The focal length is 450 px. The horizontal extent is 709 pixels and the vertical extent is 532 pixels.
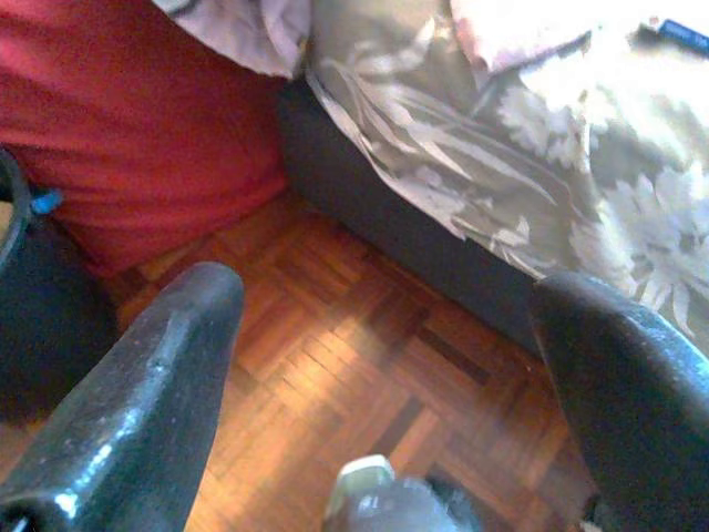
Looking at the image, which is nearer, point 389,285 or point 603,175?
point 603,175

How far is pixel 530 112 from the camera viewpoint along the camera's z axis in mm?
401

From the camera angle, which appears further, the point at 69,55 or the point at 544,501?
the point at 544,501

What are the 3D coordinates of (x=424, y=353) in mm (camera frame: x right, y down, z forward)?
(101, 135, 683)

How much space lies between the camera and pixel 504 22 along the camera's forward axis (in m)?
0.377

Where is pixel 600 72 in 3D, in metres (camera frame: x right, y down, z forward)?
(0.205, -0.161, 0.378)

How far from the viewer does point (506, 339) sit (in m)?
0.693

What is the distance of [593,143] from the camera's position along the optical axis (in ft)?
1.253

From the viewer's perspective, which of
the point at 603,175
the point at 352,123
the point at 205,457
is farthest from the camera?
the point at 352,123

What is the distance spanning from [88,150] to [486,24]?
49.2cm

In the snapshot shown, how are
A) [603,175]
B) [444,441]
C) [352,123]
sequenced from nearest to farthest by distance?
[603,175]
[352,123]
[444,441]

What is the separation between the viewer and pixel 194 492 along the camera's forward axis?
0.074 meters

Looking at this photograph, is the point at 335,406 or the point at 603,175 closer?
the point at 603,175

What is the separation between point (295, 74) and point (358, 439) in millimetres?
481

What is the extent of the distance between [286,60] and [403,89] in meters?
0.145

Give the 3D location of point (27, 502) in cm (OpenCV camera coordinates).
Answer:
(-3.6, 2.6, 4.9)

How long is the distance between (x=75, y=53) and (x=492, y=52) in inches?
17.40

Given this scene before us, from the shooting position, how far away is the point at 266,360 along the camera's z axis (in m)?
0.676

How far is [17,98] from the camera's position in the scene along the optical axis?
19.26 inches

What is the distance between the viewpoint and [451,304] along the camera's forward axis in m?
0.722

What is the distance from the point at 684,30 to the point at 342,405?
1.833ft

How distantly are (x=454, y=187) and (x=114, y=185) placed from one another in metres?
0.459

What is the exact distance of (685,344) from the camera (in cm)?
6.8
